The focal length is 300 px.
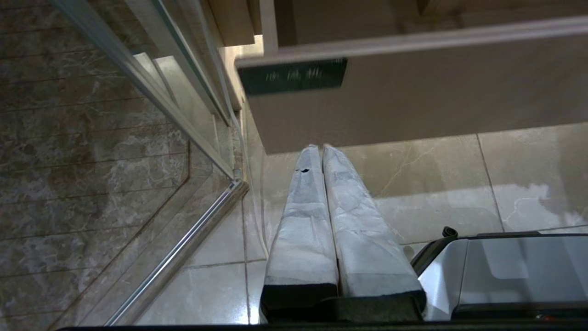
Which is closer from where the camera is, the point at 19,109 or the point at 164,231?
the point at 164,231

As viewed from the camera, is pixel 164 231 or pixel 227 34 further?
pixel 164 231

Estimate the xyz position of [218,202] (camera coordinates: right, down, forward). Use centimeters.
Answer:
(-14.9, 6.1, 61.7)

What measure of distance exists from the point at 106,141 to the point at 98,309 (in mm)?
345

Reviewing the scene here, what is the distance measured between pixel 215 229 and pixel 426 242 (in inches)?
17.57

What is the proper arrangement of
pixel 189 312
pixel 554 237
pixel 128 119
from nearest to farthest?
pixel 554 237 → pixel 189 312 → pixel 128 119

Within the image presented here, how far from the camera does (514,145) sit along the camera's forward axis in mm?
693

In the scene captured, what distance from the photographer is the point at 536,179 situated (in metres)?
0.671

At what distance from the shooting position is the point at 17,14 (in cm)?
74.8

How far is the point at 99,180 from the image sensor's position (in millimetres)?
640

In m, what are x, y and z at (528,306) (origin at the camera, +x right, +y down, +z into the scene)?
(0.313, 0.176, 0.393)

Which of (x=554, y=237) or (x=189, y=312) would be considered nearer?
(x=554, y=237)

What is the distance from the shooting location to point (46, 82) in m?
0.704

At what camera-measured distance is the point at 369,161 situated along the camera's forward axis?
2.246 ft

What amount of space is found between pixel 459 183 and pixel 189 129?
592mm

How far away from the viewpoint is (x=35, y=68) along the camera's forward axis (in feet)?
2.340

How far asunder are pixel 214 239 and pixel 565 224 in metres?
0.753

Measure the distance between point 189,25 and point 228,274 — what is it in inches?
17.94

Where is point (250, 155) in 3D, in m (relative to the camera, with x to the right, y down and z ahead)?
(-0.093, -0.038, 0.686)

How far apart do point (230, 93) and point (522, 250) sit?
547 millimetres

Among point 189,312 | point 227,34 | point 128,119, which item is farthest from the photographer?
point 128,119

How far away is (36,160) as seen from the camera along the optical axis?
65.4cm

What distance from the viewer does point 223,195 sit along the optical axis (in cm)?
62.0
